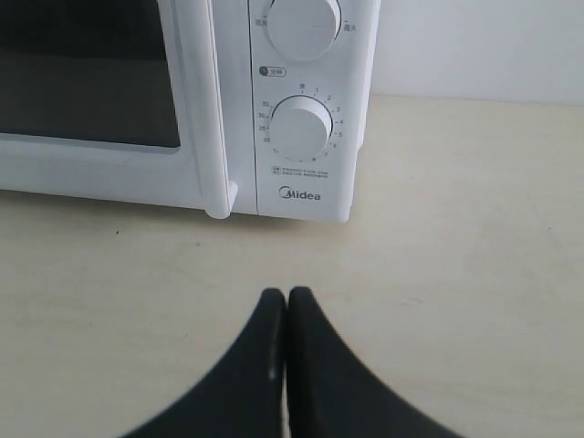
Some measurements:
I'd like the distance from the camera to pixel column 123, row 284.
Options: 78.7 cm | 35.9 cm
35.9 cm
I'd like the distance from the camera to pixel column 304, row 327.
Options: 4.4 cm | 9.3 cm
9.3 cm
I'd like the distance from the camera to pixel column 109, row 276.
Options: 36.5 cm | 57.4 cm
36.5 cm
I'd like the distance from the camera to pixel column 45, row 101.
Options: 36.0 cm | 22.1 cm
36.0 cm
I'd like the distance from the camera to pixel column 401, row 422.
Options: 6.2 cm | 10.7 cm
6.2 cm
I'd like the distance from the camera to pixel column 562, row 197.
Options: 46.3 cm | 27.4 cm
46.3 cm
